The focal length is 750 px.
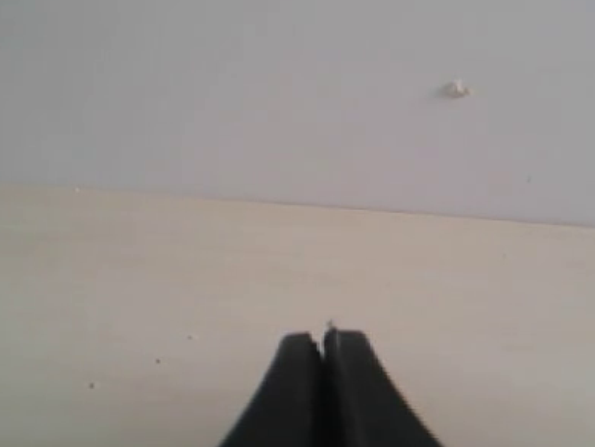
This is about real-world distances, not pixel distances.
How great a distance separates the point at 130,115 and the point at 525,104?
35.6 centimetres

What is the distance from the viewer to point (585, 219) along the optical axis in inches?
28.29

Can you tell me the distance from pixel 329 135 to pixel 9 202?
29.4 cm

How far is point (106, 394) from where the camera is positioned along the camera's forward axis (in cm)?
45.8

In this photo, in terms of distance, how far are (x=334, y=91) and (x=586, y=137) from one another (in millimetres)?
233

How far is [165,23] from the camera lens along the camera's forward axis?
64.2 centimetres

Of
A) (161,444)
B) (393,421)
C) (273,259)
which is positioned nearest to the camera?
(393,421)

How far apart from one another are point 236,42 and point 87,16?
0.13m

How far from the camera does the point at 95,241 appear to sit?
24.78 inches

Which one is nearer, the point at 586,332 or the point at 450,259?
the point at 586,332

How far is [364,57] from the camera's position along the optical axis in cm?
64.9

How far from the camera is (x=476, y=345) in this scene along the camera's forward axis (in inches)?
20.70

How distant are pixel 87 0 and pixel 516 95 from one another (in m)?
0.38

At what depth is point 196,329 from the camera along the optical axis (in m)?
0.52

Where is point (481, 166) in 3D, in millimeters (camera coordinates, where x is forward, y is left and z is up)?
(696, -171, 53)

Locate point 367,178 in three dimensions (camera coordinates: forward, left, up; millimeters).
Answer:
(707, -67, 43)

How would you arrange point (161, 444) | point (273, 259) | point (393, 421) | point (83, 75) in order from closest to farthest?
point (393, 421)
point (161, 444)
point (273, 259)
point (83, 75)

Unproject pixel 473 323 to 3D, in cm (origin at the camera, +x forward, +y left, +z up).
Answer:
(55.2, -12.8, -7.3)

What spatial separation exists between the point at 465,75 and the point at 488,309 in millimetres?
212

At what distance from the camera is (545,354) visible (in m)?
0.52

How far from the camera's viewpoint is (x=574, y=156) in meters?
0.69

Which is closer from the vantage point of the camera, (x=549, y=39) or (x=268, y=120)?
(x=549, y=39)

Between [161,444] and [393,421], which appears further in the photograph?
[161,444]
